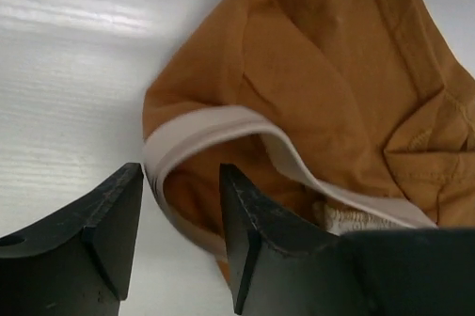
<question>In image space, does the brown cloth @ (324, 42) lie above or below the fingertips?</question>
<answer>above</answer>
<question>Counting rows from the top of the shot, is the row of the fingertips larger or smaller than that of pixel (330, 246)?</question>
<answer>smaller</answer>
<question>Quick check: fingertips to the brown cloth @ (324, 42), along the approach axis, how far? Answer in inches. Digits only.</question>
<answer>2.6</answer>
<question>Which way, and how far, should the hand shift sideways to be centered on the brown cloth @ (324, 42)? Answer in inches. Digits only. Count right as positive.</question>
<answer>2.8</answer>
